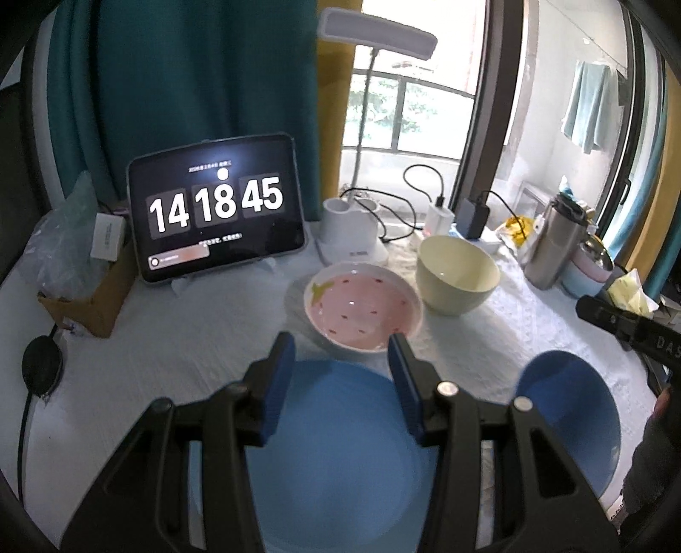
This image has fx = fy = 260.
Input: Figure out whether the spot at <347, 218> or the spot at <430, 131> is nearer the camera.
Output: the spot at <347, 218>
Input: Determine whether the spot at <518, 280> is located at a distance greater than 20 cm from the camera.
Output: yes
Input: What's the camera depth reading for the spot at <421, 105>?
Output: 161.0 cm
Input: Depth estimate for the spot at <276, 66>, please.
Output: 24.7 cm
